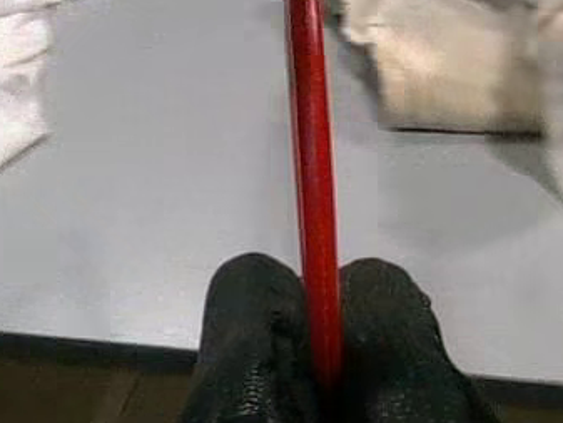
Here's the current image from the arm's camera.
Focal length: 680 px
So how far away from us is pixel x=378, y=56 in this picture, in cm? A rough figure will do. 36 centimeters.
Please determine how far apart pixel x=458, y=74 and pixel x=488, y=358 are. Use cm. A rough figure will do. 17 centimeters.
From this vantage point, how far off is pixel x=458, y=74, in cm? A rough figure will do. 34 centimeters.
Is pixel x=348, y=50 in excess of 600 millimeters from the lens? No.
